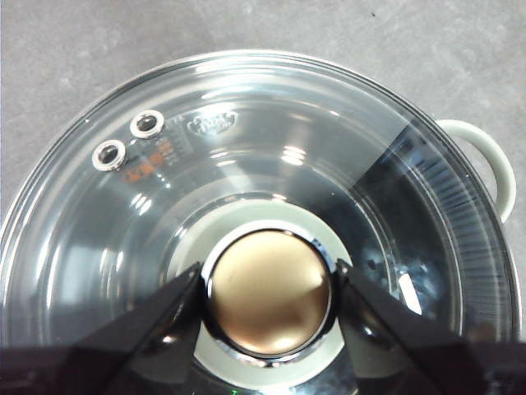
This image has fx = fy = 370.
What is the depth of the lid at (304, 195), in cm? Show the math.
Physical span ≈ 22.4 cm
Edges: (17, 200), (486, 193)
Apparent span = √((486 − 17)² + (200 − 193)²) = 469 px
Depth = focal length × physical span / apparent span = 370 × 22.4 / 469 = 17.7 cm
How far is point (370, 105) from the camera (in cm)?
19.9
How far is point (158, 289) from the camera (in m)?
0.109
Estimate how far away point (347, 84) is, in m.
0.199
